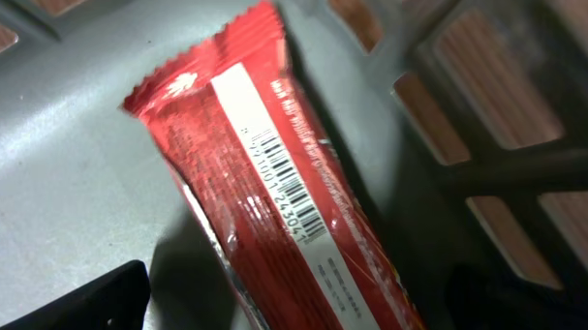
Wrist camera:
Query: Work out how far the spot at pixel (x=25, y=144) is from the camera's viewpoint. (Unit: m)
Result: 0.098 metres
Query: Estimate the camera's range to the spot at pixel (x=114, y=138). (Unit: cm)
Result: 9.8 centimetres
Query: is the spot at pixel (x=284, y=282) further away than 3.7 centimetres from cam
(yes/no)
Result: Yes
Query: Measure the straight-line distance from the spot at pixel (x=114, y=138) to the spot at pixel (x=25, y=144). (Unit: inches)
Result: 1.1 inches
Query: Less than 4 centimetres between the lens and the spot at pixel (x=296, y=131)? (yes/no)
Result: No
